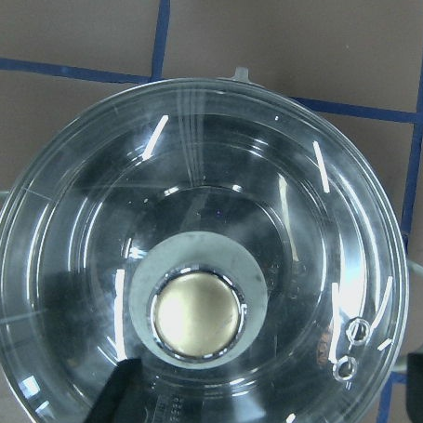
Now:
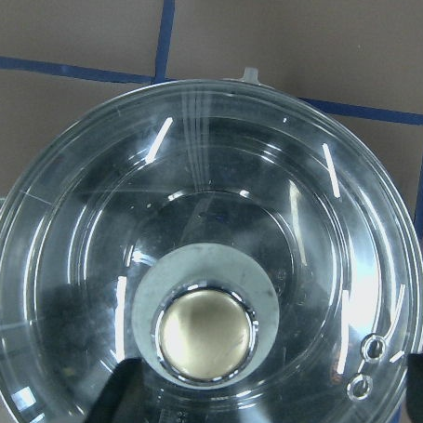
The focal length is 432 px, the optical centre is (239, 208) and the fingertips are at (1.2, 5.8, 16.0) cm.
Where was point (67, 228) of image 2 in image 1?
[68, 221]
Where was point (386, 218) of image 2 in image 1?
[370, 210]
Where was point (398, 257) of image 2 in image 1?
[381, 245]
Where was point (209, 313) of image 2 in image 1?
[201, 294]
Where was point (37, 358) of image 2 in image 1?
[40, 343]
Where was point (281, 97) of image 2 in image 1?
[268, 94]
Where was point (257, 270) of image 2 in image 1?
[247, 257]
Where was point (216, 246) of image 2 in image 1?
[207, 234]
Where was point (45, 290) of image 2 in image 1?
[47, 277]
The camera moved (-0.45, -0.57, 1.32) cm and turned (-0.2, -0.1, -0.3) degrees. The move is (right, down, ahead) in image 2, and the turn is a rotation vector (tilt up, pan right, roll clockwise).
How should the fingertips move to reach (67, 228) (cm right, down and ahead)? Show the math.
In image 1: (68, 221)
Lens distortion: small
Corrected for the turn = (68, 221) rotated by (0.2, 0.1, 0.3) degrees = (69, 219)
Shift in y = 219 - 228 = -9 px, too small to triangulate
Depth by eye ≈ 24.1 cm
Right of the camera = (x - centre x) × depth / focal length = (67 - 239) × 24.1 / 432 = -9.6 cm
Down from the camera = (y - centre y) × depth / focal length = (228 - 208) × 24.1 / 432 = 1.1 cm
From the fingertips = (right, down, depth) - fingertips = (-9.6, 1.1, 24.1) - (1.2, 5.8, 16.0) = (-10.8, -4.7, 8.1) cm
Would closing now pinch that exact spot? no
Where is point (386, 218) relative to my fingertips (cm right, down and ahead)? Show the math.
In image 1: (370, 210)
Lens distortion: small
Corrected for the turn = (370, 210) rotated by (0.2, 0.1, 0.3) degrees = (371, 209)
Shift in x = 371 - 386 = -15 px
Pixels from centre = 371 - 239 = 132 px
Depth = (focal length × move right - pixels from centre × move ahead) / shift = (432 × (-0.45) - 132 × 1.32) / (-15) = (-194.4 - 174.24) / (-15) = -368.64 / (-15) = 24.6 cm
Right of the camera = (x - centre x) × depth / focal length = (386 - 239) × 24.6 / 432 = 8.4 cm
Down from the camera = (y - centre y) × depth / focal length = (218 - 208) × 24.6 / 432 = 0.6 cm
From the fingertips = (right, down, depth) - fingertips = (8.4, 0.6, 24.6) - (1.2, 5.8, 16.0) = (7.2, -5.2, 8.6) cm
Would closing now pinch that exact spot? no
